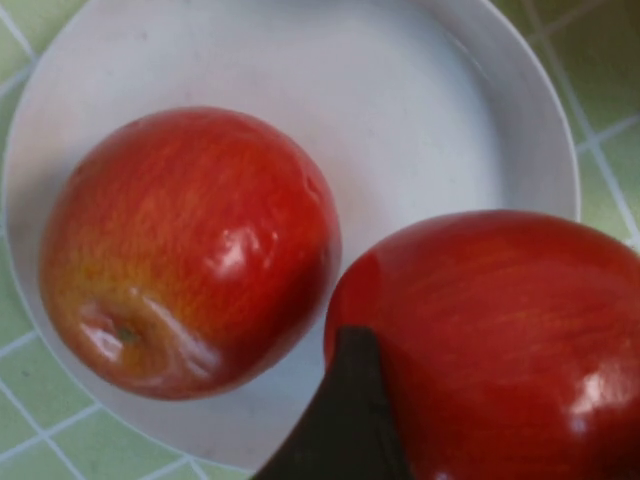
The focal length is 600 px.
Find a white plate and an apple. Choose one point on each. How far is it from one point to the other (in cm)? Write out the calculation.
White plate: at (425, 110), depth ≈ 20.1 cm
Apple: at (190, 250), depth ≈ 14.3 cm
Gap in the image plane ≈ 8.1 cm
Depth gap = 20.1 − 14.3 = 5.8 cm
Distance = √(gap in the image plane² + depth gap²) = √(8.1² + 5.8²) = 10.0 cm
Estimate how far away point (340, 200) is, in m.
0.214
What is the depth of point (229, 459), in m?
0.236
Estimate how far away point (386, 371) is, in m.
0.093
